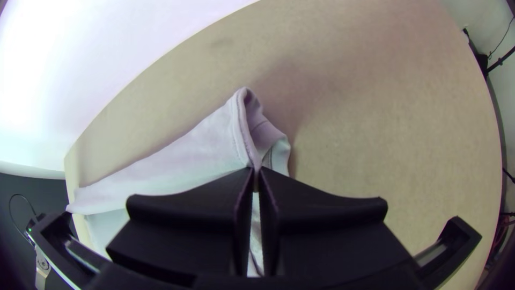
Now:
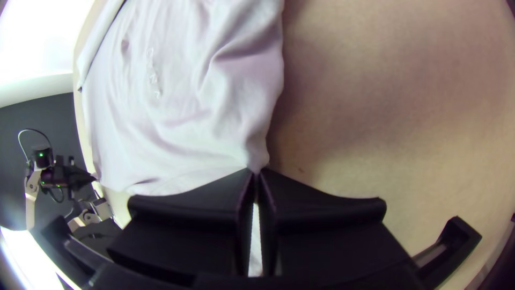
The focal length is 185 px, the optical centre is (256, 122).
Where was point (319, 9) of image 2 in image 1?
out of view
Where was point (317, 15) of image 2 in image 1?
out of view
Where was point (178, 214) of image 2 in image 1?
on the gripper
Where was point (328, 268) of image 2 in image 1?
on the gripper
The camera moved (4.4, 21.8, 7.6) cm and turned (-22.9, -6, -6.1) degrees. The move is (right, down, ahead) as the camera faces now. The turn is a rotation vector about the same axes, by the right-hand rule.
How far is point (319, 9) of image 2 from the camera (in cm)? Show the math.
In image 1: out of view, so can't triangulate
Depth by eye ≈ 9.3 cm
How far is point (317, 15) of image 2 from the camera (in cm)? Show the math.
In image 1: out of view, so can't triangulate
Depth by eye ≈ 9.4 cm
